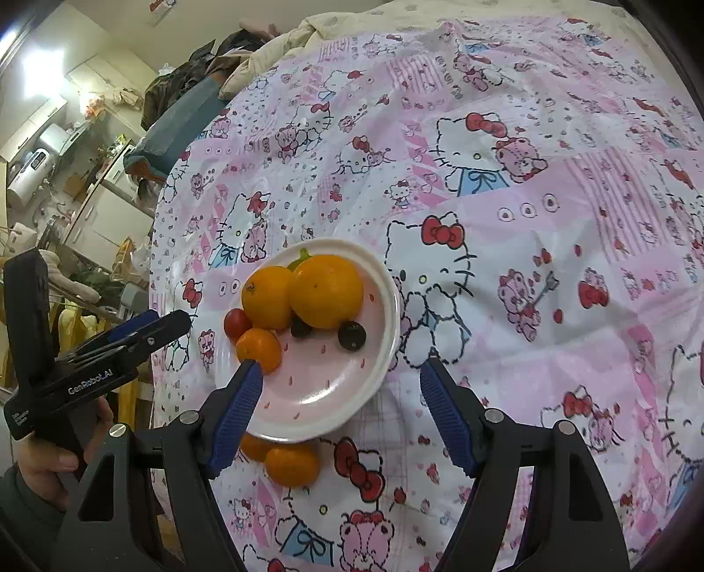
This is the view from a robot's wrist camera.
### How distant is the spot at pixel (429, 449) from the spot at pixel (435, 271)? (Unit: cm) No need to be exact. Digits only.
14

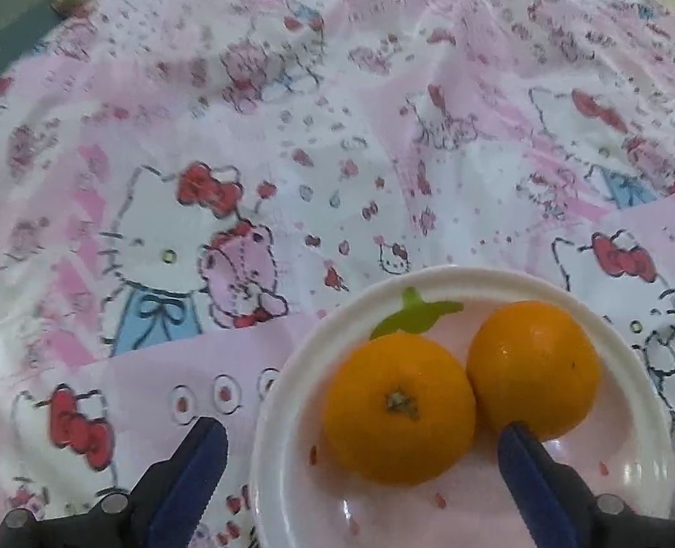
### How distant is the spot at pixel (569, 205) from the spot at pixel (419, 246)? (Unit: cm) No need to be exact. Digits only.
11

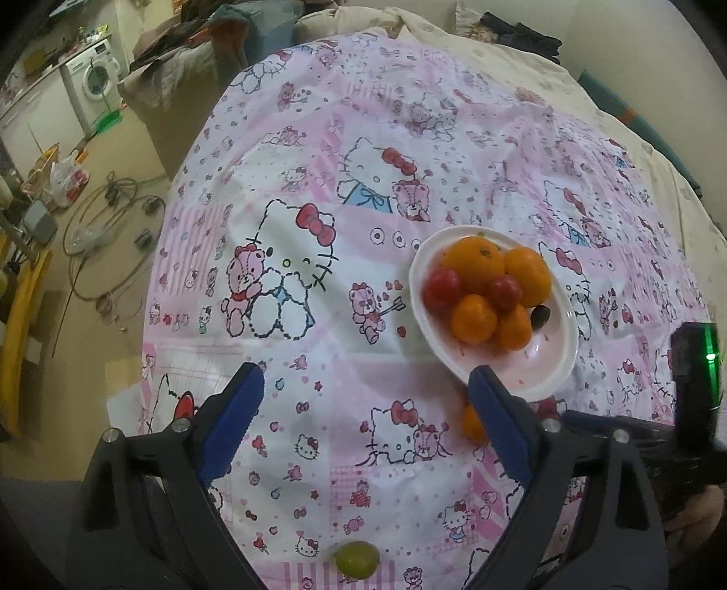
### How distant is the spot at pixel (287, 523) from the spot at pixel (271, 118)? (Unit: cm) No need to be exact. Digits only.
44

